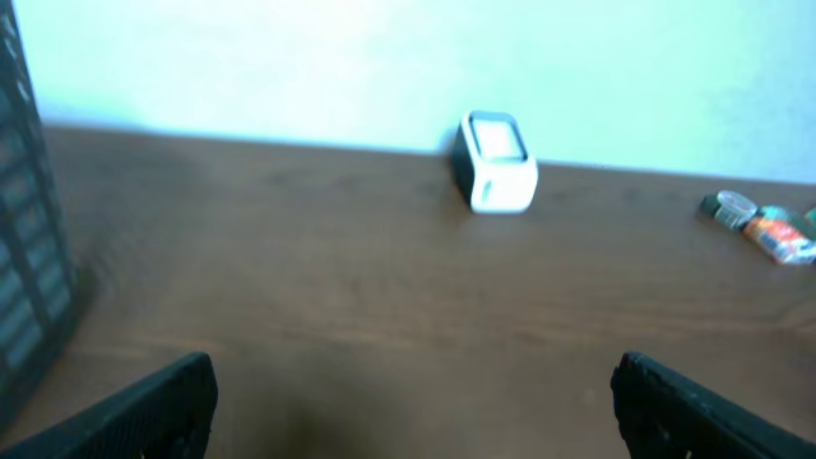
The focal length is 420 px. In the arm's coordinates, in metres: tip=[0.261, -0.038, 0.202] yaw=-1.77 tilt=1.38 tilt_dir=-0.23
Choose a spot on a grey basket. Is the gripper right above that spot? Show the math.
Grey basket: pixel (38, 279)
Where the gripper would land: below the image
Error right in the image ≈ -0.207 m
Error up in the image ≈ 0.127 m
Image right, in the arm's axes = (cos(yaw), sin(yaw)) = (cos(-1.77), sin(-1.77)) = (-0.198, -0.980)
Image up, in the arm's axes = (-sin(yaw), cos(yaw)) = (0.980, -0.198)
Move = error right × image right + error up × image up = -0.207 × (-0.198, -0.980) + 0.127 × (0.980, -0.198) = (0.165, 0.178) m
Goal = tip + move = (0.261, -0.038) + (0.165, 0.178) = (0.426, 0.140) m
Distance to move = √(0.165² + 0.178²) = 0.243 m
Lined up (within 0.02 m)? 0.243 ≥ 0.02, so no
